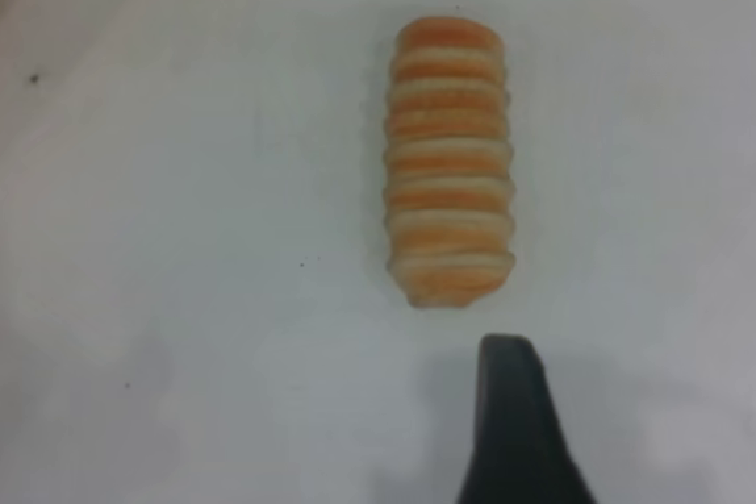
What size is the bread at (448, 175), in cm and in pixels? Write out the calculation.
Real size: about 14.1 cm
Edge pixels: (446, 17), (451, 305)
Apparent size = sqrt((451 - 446)^2 + (305 - 17)^2) = 288 px
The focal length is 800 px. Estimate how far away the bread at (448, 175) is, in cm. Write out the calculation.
Depth = focal length * real size / apparent size = 800 * 14.1 / 288 = 39.2 cm
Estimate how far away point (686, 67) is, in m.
0.426
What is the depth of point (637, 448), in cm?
38.3
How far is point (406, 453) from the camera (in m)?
0.385
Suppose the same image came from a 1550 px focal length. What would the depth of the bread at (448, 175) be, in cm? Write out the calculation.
Depth = focal length * real size / apparent size = 1550 * 14.1 / 288 = 75.9 cm
